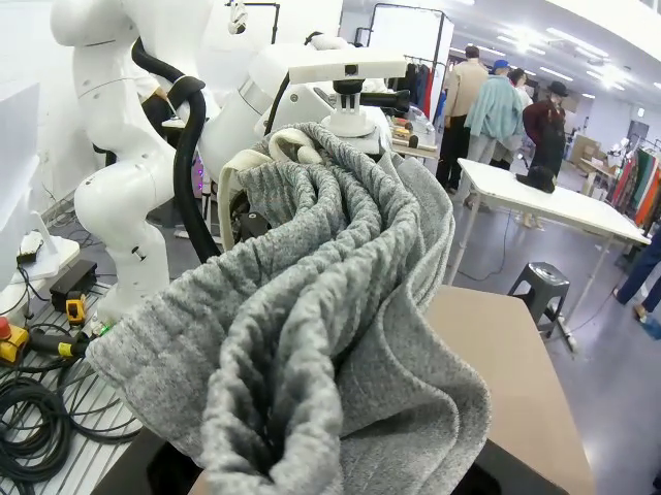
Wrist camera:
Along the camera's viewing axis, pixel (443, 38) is 3.91 metres out.
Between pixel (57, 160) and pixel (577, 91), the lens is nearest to pixel (57, 160).
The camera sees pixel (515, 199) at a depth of 1.62 metres.
